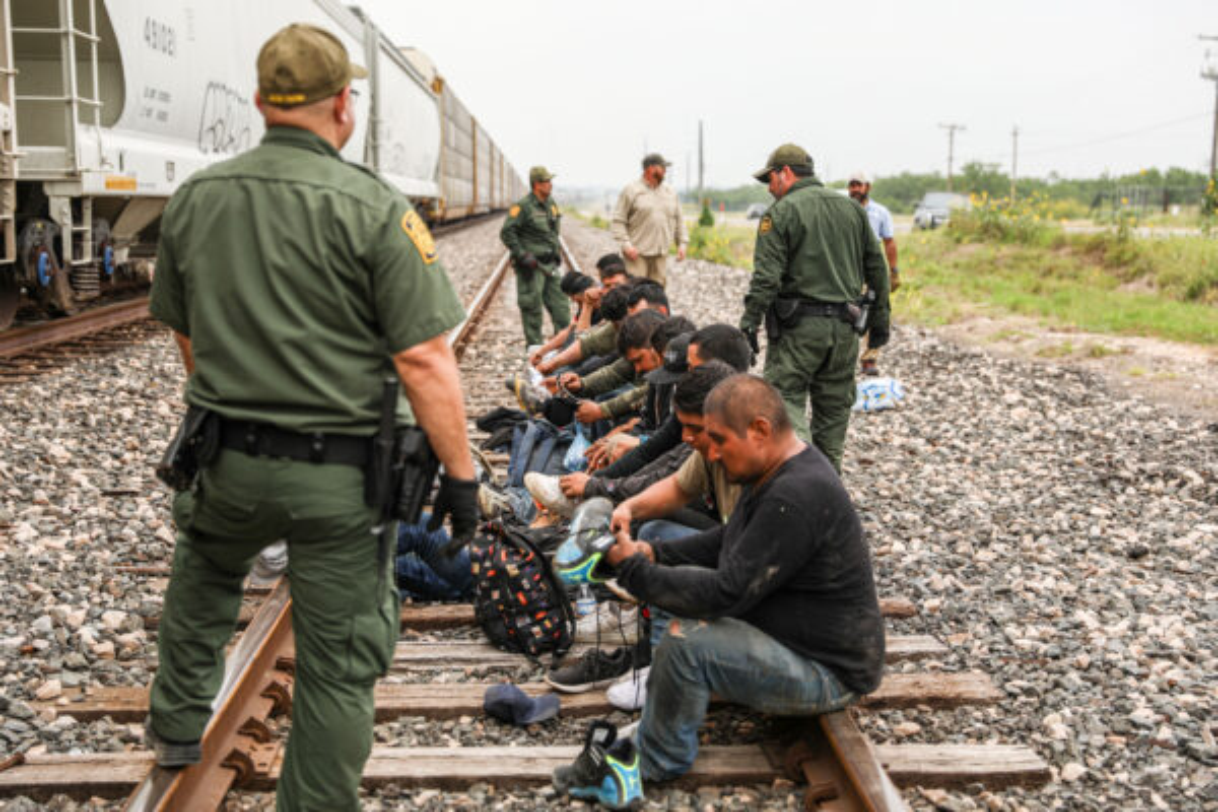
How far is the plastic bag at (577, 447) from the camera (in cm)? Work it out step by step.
Edge pixels: (586, 425), (572, 471)
Real size parallel to the image plane ~ 26.5 cm
Size in pixels = sqrt((586 - 572)**2 + (471 - 425)**2) = 48 px
Focal length ~ 1110 px
Depth = focal length * real size / size in pixels = 1110 * 26.5 / 48 = 612.8 cm
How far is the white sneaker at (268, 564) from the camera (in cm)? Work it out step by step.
Edge pixels: (278, 540), (263, 587)
Real size parallel to the image plane ~ 21.1 cm
Size in pixels = sqrt((278 - 263)**2 + (587 - 540)**2) = 49 px
Depth = focal length * real size / size in pixels = 1110 * 21.1 / 49 = 478.0 cm
